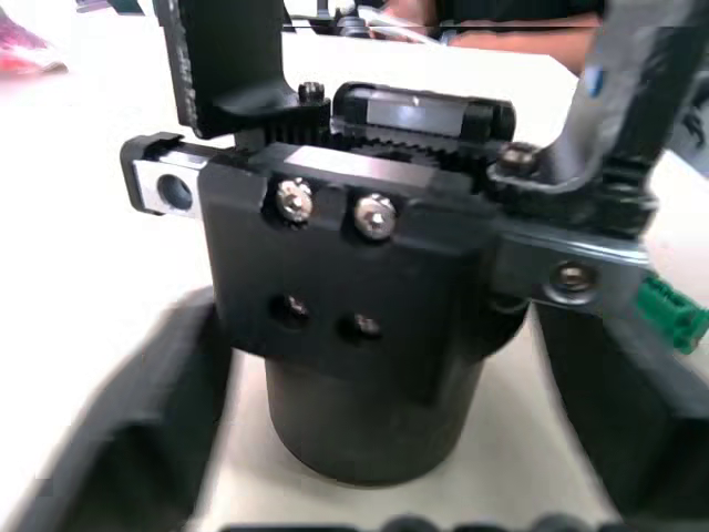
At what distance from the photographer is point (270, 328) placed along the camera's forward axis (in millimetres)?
68

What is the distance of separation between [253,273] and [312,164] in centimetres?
1.8

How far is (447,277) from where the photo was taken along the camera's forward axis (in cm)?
5.6

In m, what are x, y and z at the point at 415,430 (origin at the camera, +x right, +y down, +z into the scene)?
(0.012, 0.031, 0.083)

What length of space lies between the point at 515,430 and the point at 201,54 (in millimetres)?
101

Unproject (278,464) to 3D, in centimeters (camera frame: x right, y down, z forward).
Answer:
(-1.7, 4.4, 9.5)

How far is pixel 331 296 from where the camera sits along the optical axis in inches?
2.42

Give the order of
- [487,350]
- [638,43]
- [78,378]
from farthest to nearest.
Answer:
[78,378] > [487,350] > [638,43]

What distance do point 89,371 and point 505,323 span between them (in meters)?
0.102

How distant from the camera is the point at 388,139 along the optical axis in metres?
0.078

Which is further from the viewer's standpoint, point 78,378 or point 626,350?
point 78,378

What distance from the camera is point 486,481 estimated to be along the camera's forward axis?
0.306 ft

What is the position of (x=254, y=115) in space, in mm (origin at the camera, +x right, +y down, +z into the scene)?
(-17, -25, 72)

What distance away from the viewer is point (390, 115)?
0.259ft

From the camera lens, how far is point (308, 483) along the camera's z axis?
0.092 m

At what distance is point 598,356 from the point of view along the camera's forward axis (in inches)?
2.81

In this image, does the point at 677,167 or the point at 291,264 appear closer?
the point at 291,264

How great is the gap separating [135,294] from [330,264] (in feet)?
0.329

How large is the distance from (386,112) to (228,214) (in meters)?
0.035

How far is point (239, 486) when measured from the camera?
0.294 ft

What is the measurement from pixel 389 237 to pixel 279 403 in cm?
5.3

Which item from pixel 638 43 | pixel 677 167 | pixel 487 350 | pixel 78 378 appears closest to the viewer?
pixel 638 43
